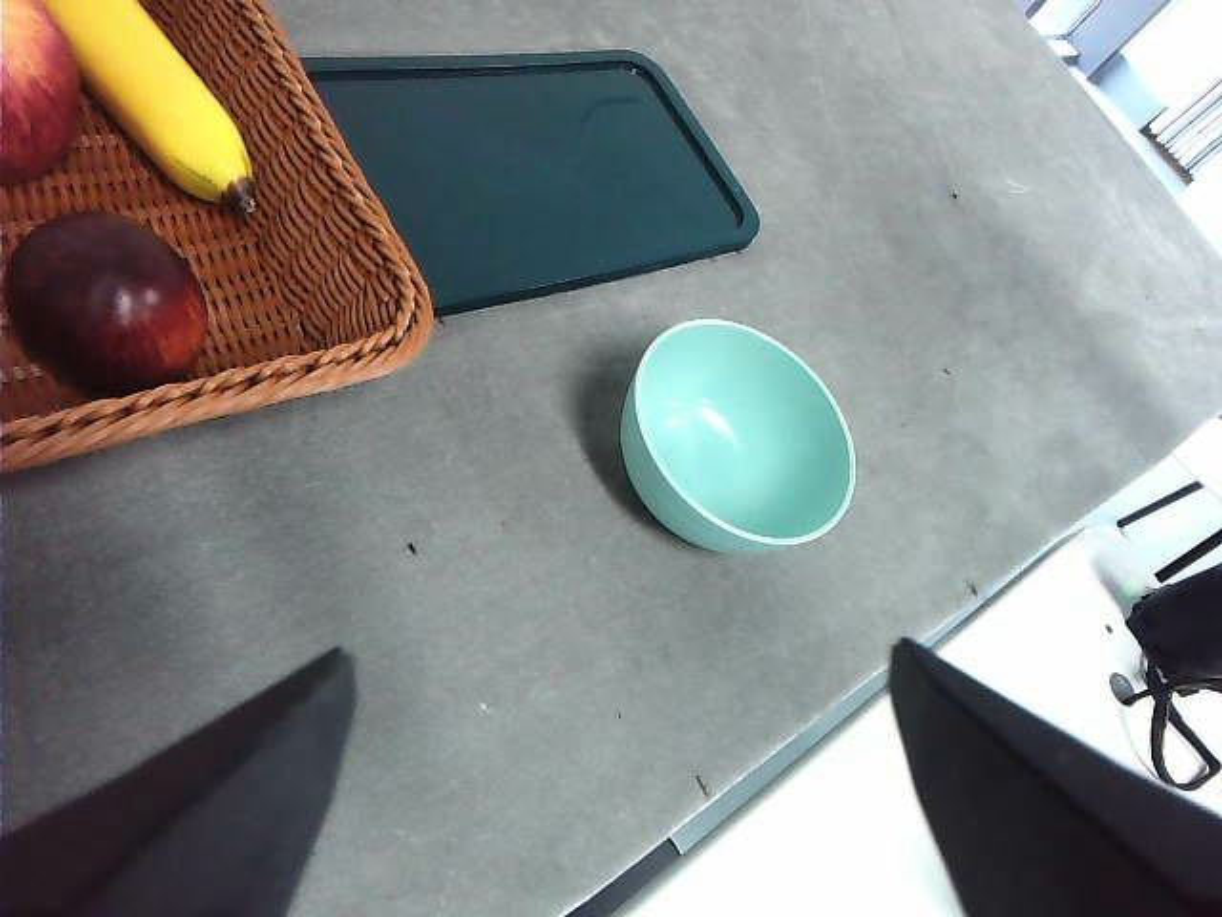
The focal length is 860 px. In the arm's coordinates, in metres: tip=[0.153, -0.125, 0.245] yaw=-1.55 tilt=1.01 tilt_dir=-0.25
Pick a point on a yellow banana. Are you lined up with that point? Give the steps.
Yellow banana: at (138, 75)
Going straight down, the gripper lands at: (375, 898)
Error right in the picture ≈ -0.151 m
Error up in the picture ≈ 0.289 m
Picture right, in the arm's axes = (cos(yaw), sin(yaw)) = (cos(-1.55), sin(-1.55)) = (0.021, -1.000)
Picture up, in the arm's axes = (-sin(yaw), cos(yaw)) = (1.000, 0.021)
Move = error right * picture right + error up * picture up = -0.151 * (0.021, -1.000) + 0.289 * (1.000, 0.021) = (0.286, 0.157) m
New position = tip + move = (0.153, -0.125) + (0.286, 0.157) = (0.439, 0.032) m
Distance to move = sqrt(0.286^2 + 0.157^2) = 0.326 m
Lined up (within 0.02 m)? 0.326 >= 0.02, so no
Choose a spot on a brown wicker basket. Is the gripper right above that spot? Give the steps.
Brown wicker basket: at (316, 291)
Going straight down, the gripper lands at: (375, 898)
Error right in the picture ≈ -0.066 m
Error up in the picture ≈ 0.227 m
Picture right, in the arm's axes = (cos(yaw), sin(yaw)) = (cos(-1.55), sin(-1.55)) = (0.021, -1.000)
Picture up, in the arm's axes = (-sin(yaw), cos(yaw)) = (1.000, 0.021)
Move = error right * picture right + error up * picture up = -0.066 * (0.021, -1.000) + 0.227 * (1.000, 0.021) = (0.226, 0.071) m
New position = tip + move = (0.153, -0.125) + (0.226, 0.071) = (0.379, -0.054) m
Distance to move = sqrt(0.226^2 + 0.071^2) = 0.237 m
Lined up (within 0.02 m)? 0.237 >= 0.02, so no
